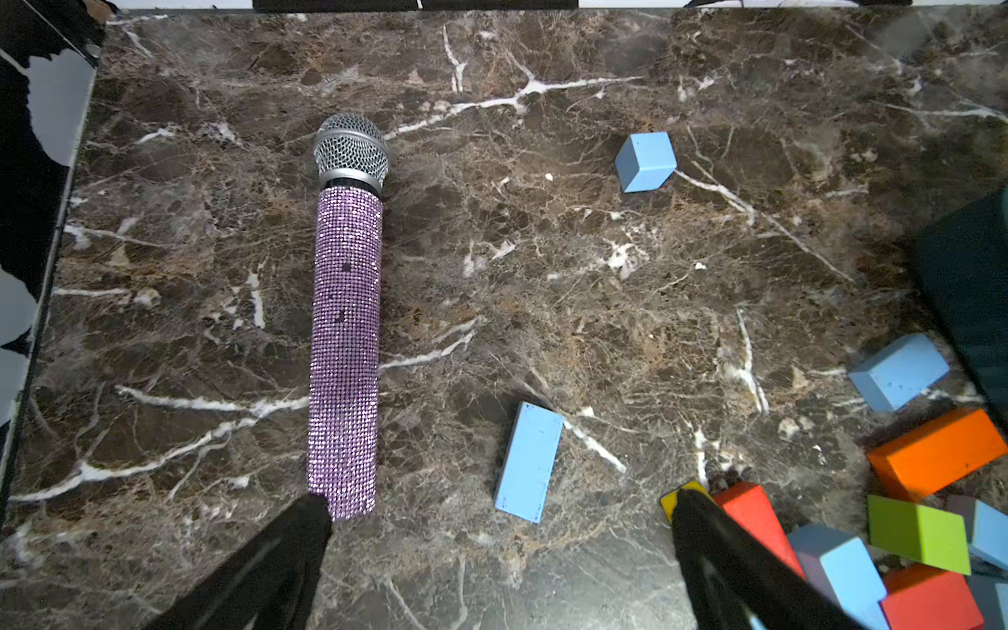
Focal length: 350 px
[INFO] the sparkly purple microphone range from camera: 20.0 centimetres
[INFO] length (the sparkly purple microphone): 22.8 centimetres
